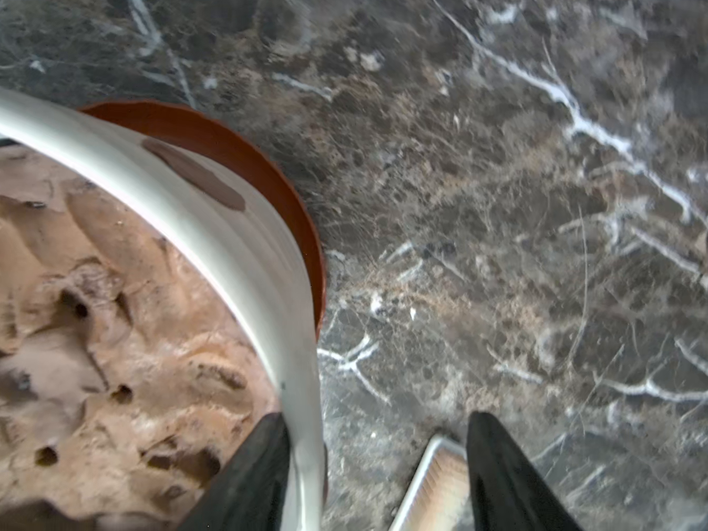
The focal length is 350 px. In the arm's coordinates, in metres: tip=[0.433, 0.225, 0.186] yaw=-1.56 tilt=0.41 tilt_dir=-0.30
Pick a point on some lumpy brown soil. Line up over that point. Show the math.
Lumpy brown soil: at (72, 387)
Spot straight below the gripper: (346, 280)
Error right in the image ≈ -0.106 m
Error up in the image ≈ -0.008 m
Image right, in the arm's axes = (cos(yaw), sin(yaw)) = (cos(-1.56), sin(-1.56)) = (0.011, -1.000)
Image up, in the arm's axes = (-sin(yaw), cos(yaw)) = (1.000, 0.011)
Move = error right · image right + error up · image up = -0.106 · (0.011, -1.000) + (-0.008) · (1.000, 0.011) = (-0.009, 0.106) m
Target = tip + move = (0.433, 0.225) + (-0.009, 0.106) = (0.424, 0.331) m
Distance to move = √((-0.009)² + 0.106²) = 0.106 m
Lined up already (within 0.02 m)? 0.106 ≥ 0.02, so no
